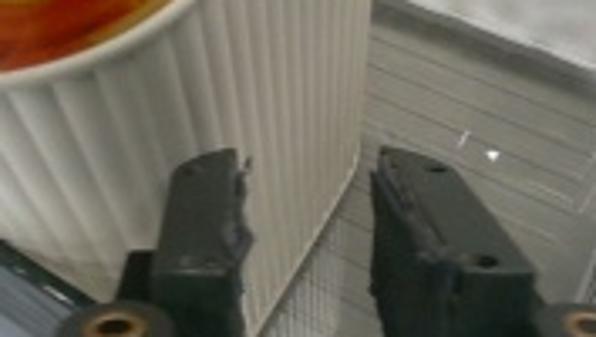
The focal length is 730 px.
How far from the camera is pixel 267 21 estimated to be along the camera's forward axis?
0.11m

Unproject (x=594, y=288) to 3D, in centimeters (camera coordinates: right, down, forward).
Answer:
(6.5, 2.7, 16.7)

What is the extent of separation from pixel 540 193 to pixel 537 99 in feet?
0.10

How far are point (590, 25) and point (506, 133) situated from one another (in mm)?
38

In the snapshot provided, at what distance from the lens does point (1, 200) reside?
0.10m

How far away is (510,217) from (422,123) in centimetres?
3.7

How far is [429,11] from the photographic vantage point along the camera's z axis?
0.24m

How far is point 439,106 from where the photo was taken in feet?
0.72

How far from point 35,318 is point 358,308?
8.0cm

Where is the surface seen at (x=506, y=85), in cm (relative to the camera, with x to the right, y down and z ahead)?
(6.1, -2.4, 22.2)

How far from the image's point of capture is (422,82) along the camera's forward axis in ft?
0.73

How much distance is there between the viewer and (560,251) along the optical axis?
0.637 feet

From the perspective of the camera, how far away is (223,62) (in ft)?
0.29

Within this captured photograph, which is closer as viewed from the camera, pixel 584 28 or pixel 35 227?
pixel 35 227

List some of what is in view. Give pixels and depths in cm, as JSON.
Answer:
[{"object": "rose-label bottle", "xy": [240, 85], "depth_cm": 9.7}]

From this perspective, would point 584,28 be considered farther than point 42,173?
Yes

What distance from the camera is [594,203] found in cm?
20.1
